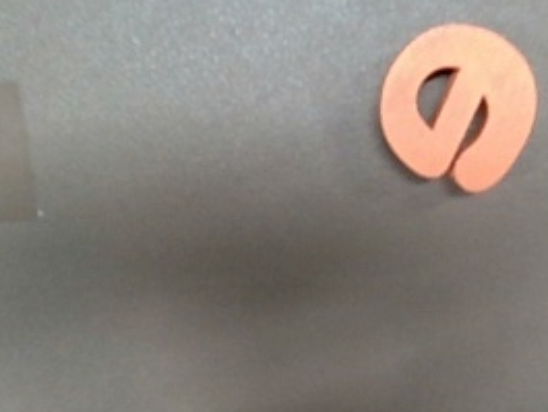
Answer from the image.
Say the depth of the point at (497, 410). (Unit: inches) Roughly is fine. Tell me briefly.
From the lens, the point at (497, 410) is about 6in away.

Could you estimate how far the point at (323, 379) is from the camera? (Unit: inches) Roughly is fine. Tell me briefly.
Measured from the camera, the point at (323, 379) is 6in away.

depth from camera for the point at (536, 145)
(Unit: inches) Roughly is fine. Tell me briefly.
The point at (536, 145) has a depth from the camera of 5in.

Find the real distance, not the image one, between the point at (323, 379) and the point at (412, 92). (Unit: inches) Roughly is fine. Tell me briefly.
Taking depth into account, the point at (323, 379) and the point at (412, 92) are 2in apart.

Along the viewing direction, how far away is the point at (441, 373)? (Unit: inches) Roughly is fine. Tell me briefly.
The point at (441, 373) lies at roughly 6in from the camera.

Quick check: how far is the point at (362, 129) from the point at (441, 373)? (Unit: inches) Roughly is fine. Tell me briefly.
The distance of the point at (362, 129) from the point at (441, 373) is about 2in.

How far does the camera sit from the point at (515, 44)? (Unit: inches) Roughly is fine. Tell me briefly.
The distance from the camera to the point at (515, 44) is 5in.

